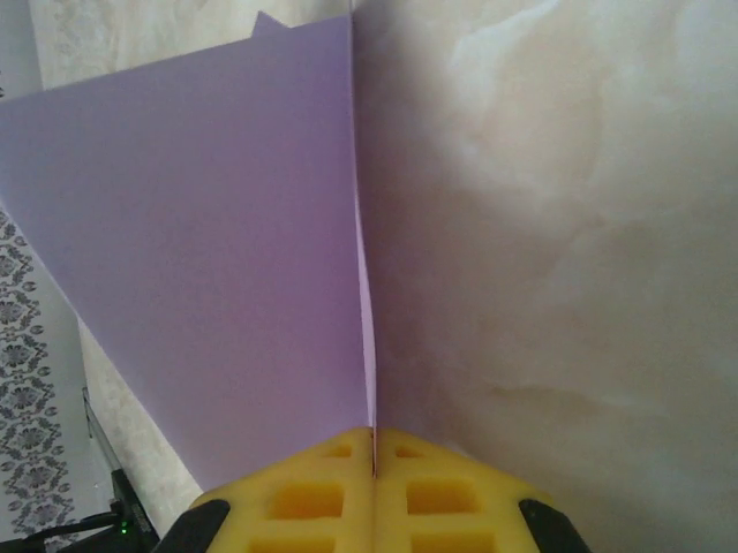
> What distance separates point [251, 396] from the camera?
Estimated at 10.9 cm.
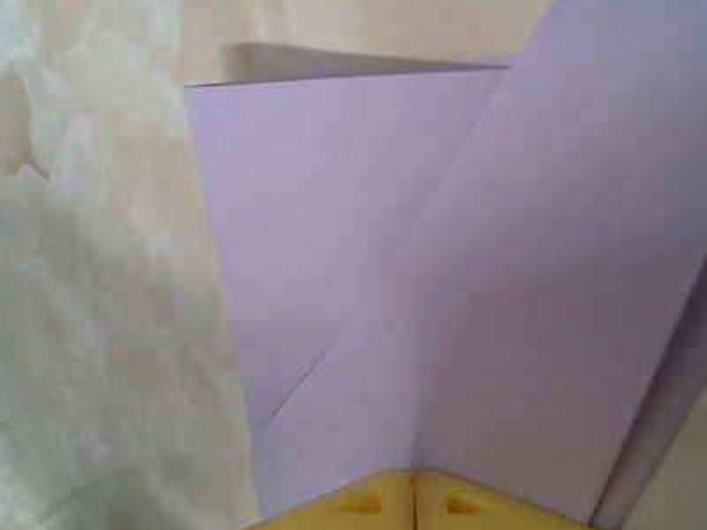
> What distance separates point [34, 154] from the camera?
Estimated at 17.8 cm.
